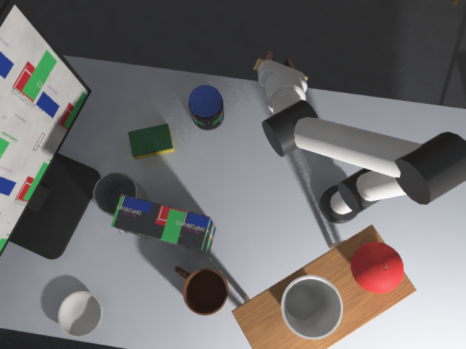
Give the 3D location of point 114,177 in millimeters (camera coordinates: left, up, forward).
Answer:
(248, -5, 849)

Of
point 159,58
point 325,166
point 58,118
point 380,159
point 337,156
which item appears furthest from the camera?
point 159,58

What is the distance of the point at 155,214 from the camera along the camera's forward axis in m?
0.704

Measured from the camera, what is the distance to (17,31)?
0.615 meters

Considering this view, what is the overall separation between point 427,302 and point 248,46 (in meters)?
1.429

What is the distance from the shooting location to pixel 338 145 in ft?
1.792

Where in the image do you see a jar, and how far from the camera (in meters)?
(206, 107), 0.864 meters

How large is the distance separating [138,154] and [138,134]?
0.048 m

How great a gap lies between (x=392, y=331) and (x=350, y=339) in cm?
9.1

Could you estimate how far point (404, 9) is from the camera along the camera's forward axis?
6.456ft

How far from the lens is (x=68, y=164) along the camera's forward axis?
927 mm

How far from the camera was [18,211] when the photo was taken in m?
0.807

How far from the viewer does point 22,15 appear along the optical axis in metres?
0.610

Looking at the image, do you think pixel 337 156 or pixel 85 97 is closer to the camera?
pixel 337 156

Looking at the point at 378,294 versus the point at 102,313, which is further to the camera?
the point at 102,313

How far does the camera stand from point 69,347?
5.346 feet

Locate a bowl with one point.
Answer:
(80, 314)

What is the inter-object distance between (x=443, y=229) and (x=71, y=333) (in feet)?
2.706

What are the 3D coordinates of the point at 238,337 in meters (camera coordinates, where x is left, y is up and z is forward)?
(-0.011, -0.341, 0.848)
